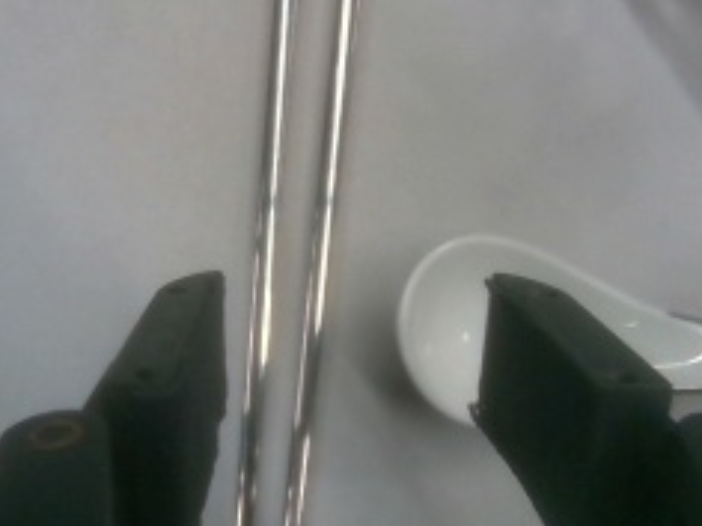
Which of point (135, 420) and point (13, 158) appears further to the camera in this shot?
point (13, 158)

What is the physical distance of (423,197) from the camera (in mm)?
166

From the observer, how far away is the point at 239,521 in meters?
0.147

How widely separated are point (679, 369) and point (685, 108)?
7.1cm

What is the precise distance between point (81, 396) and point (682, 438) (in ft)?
0.414

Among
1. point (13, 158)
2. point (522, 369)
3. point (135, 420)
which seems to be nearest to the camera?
point (135, 420)

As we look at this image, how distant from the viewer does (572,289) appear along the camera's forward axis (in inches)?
6.16

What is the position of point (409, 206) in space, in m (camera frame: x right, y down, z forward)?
(0.014, -0.014, 0.165)

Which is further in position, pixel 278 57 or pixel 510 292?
pixel 278 57

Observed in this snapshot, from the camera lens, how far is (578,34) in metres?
0.179

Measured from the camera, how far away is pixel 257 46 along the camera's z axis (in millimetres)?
167

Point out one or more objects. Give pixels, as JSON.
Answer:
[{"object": "white spoon", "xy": [635, 346]}]

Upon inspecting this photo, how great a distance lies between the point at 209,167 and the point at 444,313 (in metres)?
0.068

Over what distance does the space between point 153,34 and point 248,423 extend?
0.102 m

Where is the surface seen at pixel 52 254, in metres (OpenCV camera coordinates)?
(-0.073, -0.002, 0.152)

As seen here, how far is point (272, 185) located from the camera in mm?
161

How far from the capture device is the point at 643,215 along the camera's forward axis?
17.2 centimetres

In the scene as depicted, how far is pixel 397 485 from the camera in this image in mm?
153
